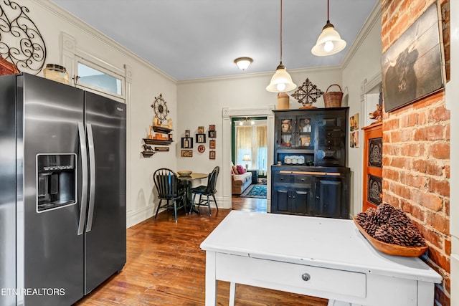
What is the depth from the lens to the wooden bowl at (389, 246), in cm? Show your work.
Edge pixels: (352, 220), (428, 247)
Actual size across the line of sight: about 33.9 cm
Apparent size = sqrt((428 - 352)^2 + (247 - 220)^2) = 81 px
Focal length: about 220 px
Depth = focal length * actual size / apparent size = 220 * 33.9 / 81 = 92.1 cm
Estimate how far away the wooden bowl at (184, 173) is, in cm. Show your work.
Edge pixels: (177, 173), (192, 173)
Actual size across the line of sight: about 30.1 cm
Apparent size = 192 - 177 = 15 px
Depth = focal length * actual size / apparent size = 220 * 30.1 / 15 = 441.5 cm
